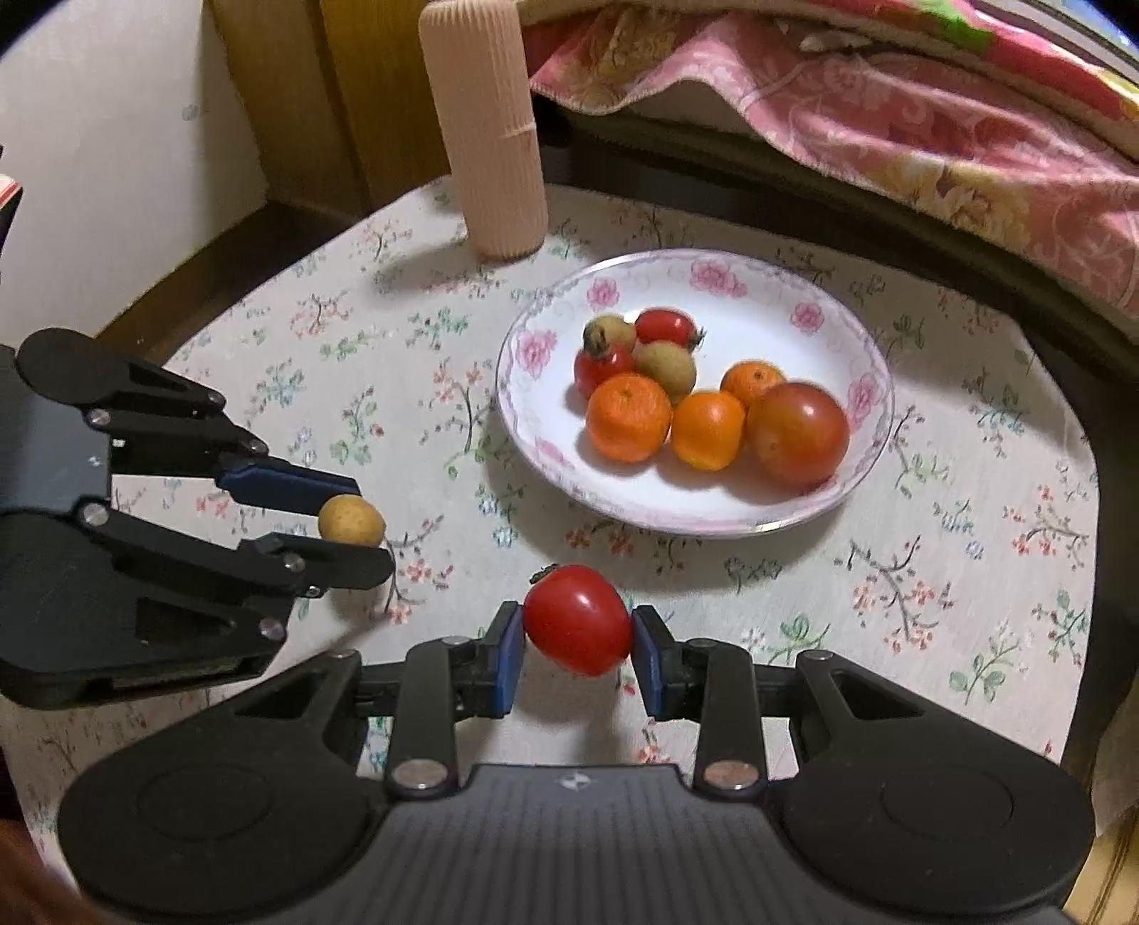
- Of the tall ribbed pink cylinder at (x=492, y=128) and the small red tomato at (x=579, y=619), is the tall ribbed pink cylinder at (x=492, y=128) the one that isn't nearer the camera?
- yes
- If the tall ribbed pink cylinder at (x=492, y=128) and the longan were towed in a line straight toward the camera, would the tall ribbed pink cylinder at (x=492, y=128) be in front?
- no
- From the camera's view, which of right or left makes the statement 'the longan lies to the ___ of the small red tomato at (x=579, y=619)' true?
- left
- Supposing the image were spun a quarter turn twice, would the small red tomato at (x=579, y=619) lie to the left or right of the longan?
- left
